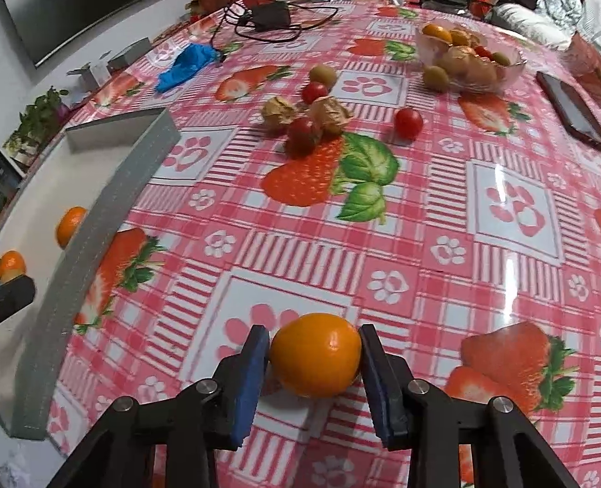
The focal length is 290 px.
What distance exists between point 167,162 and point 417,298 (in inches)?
8.55

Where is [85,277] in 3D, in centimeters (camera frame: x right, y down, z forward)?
(-15.3, 2.2, 16.0)

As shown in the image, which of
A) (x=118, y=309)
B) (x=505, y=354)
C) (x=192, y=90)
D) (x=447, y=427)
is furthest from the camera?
(x=192, y=90)

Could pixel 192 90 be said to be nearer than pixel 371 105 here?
No

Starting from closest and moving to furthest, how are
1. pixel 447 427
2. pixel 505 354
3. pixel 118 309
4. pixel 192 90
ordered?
pixel 447 427 → pixel 505 354 → pixel 118 309 → pixel 192 90

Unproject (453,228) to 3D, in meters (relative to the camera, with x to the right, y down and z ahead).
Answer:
(0.087, -0.010, 0.147)

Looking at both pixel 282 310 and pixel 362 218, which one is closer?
pixel 282 310

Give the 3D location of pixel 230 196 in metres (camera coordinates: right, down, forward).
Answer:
(-0.046, -0.031, 0.183)

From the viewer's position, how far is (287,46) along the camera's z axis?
32.7cm

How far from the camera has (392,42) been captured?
12.01 inches

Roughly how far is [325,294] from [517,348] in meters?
0.104

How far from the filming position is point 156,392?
0.399 feet

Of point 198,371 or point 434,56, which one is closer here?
point 198,371

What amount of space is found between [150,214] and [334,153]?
5.51 inches

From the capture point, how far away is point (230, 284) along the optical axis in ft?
0.490

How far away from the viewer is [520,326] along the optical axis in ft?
0.362

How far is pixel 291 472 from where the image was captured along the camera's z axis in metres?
0.095

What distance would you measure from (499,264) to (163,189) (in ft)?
0.769

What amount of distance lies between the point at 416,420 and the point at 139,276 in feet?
0.557

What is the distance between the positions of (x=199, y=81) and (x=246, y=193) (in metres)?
0.236

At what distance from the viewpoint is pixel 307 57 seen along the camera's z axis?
294 millimetres

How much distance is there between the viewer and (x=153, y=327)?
0.142m

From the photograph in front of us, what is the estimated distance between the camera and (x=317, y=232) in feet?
0.518
